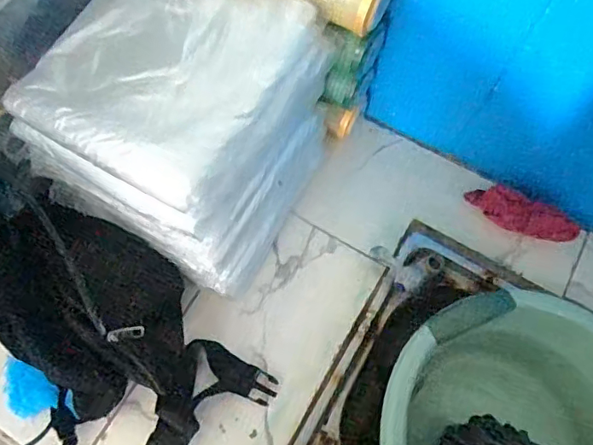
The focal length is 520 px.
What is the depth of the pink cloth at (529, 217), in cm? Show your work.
Endpoints: (468, 192), (575, 239)
Physical size ≈ 15.2 cm
Size in the image = √((575 − 468)² + (239 − 192)²) = 117 px
Depth = focal length × physical size ÷ size in the image = 520 × 15.2 ÷ 117 = 67.6 cm
